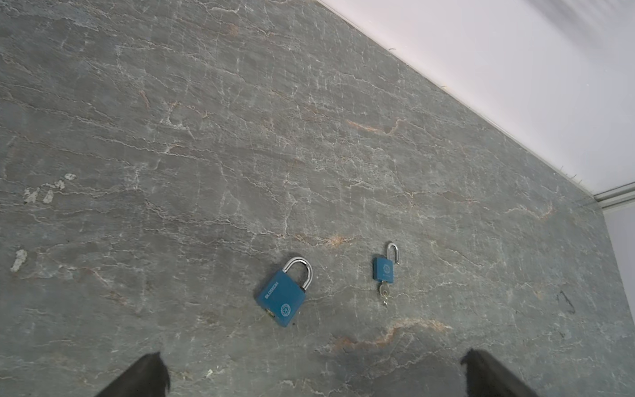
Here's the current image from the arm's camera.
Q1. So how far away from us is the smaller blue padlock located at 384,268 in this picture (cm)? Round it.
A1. 35

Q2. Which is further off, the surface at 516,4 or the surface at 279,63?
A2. surface at 516,4

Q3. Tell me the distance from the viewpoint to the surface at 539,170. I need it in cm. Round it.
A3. 65

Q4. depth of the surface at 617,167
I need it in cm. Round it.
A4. 70

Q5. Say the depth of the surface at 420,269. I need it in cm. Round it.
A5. 39

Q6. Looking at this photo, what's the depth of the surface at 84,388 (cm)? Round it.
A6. 21

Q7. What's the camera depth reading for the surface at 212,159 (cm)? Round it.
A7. 31

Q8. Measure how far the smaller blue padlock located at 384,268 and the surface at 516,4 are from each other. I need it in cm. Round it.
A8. 45

